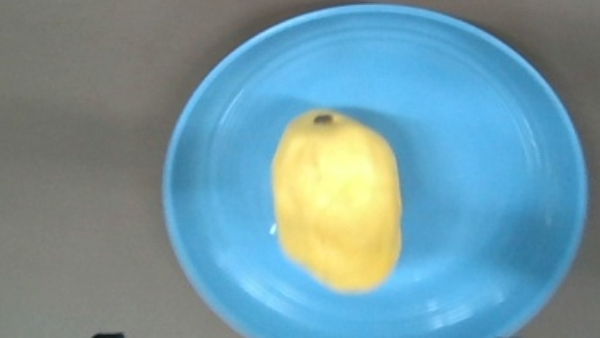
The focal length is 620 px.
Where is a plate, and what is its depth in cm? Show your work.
Pixel: (478, 131)
Edges: (164, 190), (586, 190)
Apparent size = 586 - 164 = 422 px
True size ≈ 19.7 cm
Depth = focal length · true size / apparent size = 620 · 19.7 / 422 = 28.9 cm
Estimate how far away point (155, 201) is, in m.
0.322
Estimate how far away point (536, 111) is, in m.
0.280
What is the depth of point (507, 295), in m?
0.318
